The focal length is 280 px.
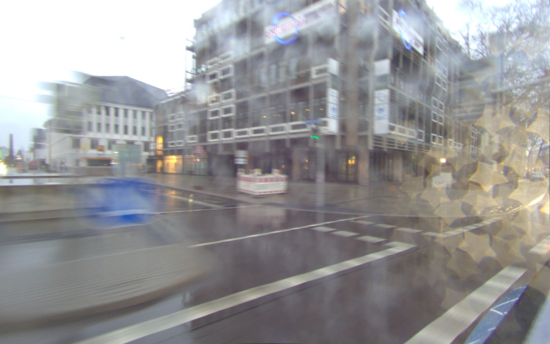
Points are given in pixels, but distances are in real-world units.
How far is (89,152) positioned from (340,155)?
4704 cm

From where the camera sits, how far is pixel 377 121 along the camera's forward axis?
20696 mm

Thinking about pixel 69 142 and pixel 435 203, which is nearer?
pixel 435 203

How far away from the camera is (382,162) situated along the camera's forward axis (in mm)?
38037

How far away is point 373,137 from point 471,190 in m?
7.57

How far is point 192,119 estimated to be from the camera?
129 ft

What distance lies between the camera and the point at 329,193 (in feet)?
53.3

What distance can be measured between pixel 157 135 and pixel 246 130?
2864 cm

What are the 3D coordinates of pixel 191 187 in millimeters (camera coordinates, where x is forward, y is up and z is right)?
(19507, -1234, -5467)

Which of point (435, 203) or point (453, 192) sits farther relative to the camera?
point (453, 192)

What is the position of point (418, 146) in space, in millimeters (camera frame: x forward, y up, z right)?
(28026, 2088, 14537)

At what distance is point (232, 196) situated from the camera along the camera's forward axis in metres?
14.6

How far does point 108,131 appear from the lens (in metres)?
56.2

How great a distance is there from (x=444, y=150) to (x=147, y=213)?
1442 inches

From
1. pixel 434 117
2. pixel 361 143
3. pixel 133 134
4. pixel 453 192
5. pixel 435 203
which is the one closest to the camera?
pixel 435 203

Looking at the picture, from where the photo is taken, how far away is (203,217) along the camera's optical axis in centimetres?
888

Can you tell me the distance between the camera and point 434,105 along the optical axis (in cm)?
3169

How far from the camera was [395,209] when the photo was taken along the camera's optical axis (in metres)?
11.3

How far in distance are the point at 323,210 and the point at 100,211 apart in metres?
8.72

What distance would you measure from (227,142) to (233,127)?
9.18 ft

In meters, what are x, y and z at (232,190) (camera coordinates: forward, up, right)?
(17.75, -1.31, -2.41)

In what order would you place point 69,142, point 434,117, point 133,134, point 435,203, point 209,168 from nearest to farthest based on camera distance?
point 435,203 < point 434,117 < point 209,168 < point 69,142 < point 133,134

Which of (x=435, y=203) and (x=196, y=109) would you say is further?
(x=196, y=109)
